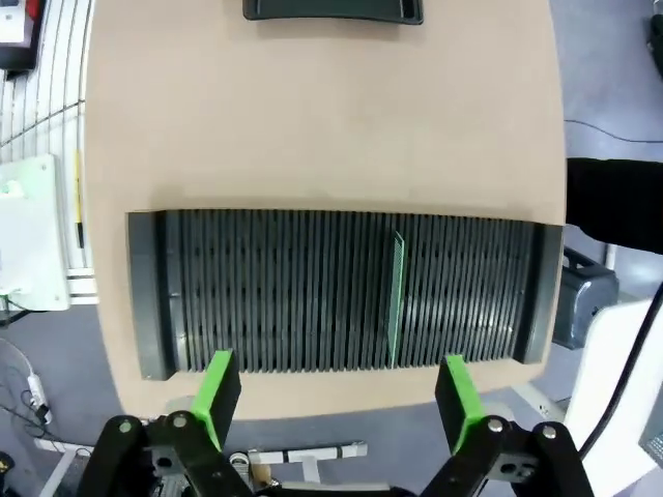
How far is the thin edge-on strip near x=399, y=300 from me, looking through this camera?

I'd say 38.6 cm.

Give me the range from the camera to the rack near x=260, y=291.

37.9 cm.

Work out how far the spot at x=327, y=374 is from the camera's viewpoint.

The depth is 42.6 cm.

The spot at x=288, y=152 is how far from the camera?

It's about 37.7 cm away.

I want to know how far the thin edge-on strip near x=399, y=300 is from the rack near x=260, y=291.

Around 14.6 cm.

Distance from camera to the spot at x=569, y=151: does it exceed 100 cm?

yes

